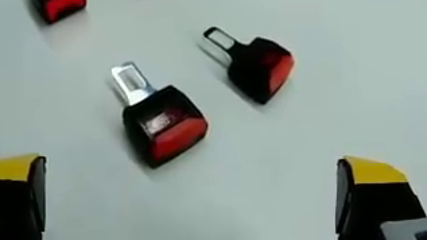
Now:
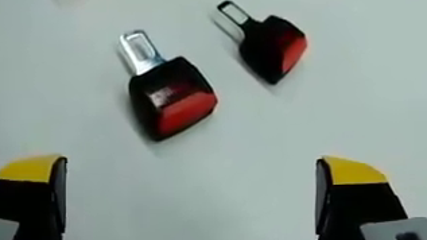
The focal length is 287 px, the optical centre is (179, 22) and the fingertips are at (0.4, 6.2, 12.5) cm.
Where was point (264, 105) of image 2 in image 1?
[255, 125]
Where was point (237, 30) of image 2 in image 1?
[224, 55]
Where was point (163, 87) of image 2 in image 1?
[155, 116]
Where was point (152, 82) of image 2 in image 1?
[145, 112]
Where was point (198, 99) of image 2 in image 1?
[189, 124]
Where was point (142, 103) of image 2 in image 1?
[136, 132]
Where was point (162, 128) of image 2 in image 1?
[157, 155]
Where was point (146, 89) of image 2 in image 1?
[139, 119]
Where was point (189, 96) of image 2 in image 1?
[180, 122]
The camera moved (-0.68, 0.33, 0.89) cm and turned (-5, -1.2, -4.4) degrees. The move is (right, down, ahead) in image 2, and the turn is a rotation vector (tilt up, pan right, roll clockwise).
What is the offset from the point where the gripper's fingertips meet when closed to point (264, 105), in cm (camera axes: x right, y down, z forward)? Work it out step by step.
Same point in image 1: (255, 125)
Lens distortion: too large to triangulate
Depth ≈ 21.9 cm
Right of the camera ≈ 6.9 cm
Down from the camera ≈ 6.7 cm
Offset = (right, down, depth) − fingertips = (6.9, 6.7, 21.9) − (0.4, 6.2, 12.5) = (6.5, 0.5, 9.4) cm
Between the fingers? no
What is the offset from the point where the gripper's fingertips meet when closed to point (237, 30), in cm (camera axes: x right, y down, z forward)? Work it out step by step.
Same point in image 1: (224, 55)
Lens distortion: small
Corrected for the turn = (224, 55) rotated by (5, 1.2, 4.4) degrees = (228, 33)
Shift in x = 228 − 237 = -9 px, too small to triangulate
Depth ≈ 26.9 cm
Right of the camera = (x − centre x) × depth ÷ focal length = (237 − 179) × 26.9 ÷ 287 = 5.4 cm
Down from the camera = (y − centre y) × depth ÷ focal length = (30 − 22) × 26.9 ÷ 287 = 0.7 cm
Offset = (right, down, depth) − fingertips = (5.4, 0.7, 26.9) − (0.4, 6.2, 12.5) = (5.0, -5.5, 14.4) cm
Between the fingers? no
